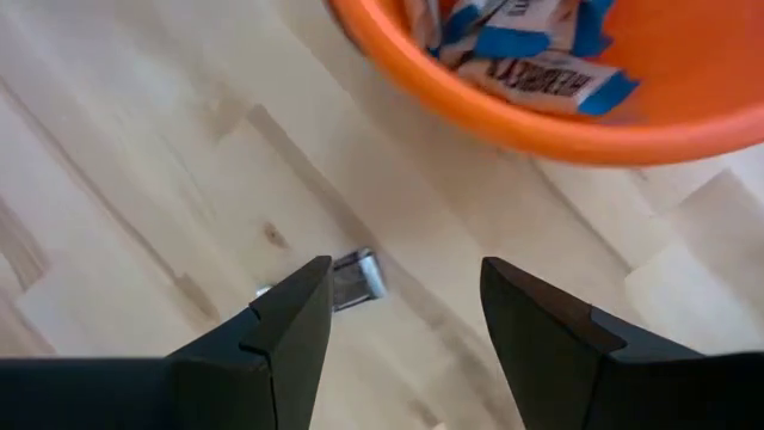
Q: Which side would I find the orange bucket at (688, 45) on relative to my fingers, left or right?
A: Right for the orange bucket at (688, 45).
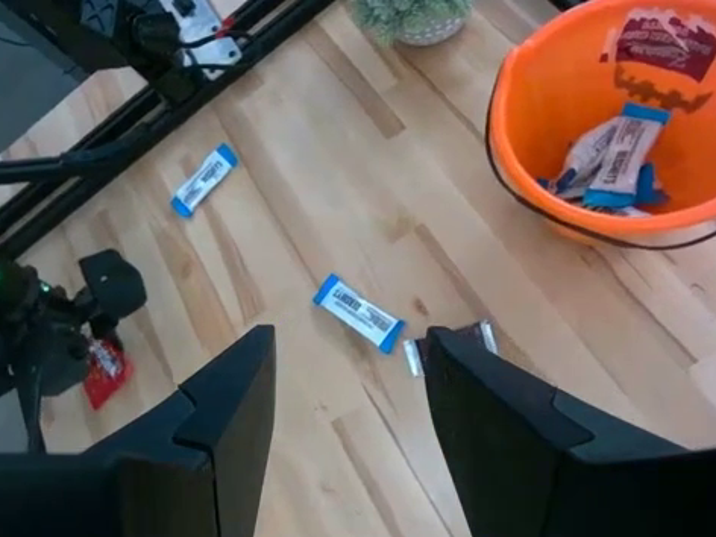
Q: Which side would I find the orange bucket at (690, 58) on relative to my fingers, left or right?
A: Right for the orange bucket at (690, 58).
